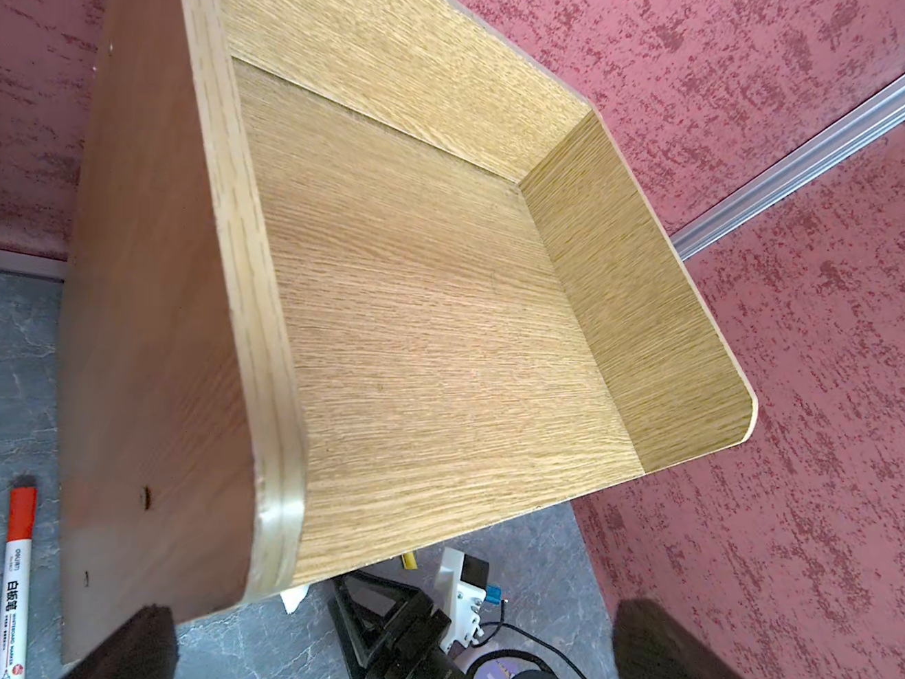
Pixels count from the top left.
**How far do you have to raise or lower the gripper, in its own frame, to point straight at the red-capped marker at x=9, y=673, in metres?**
It's 0.236 metres down.

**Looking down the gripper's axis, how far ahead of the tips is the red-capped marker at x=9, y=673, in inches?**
5.2 inches ahead.

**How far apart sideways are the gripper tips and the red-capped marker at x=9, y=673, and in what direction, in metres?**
Just about 0.267 metres left.

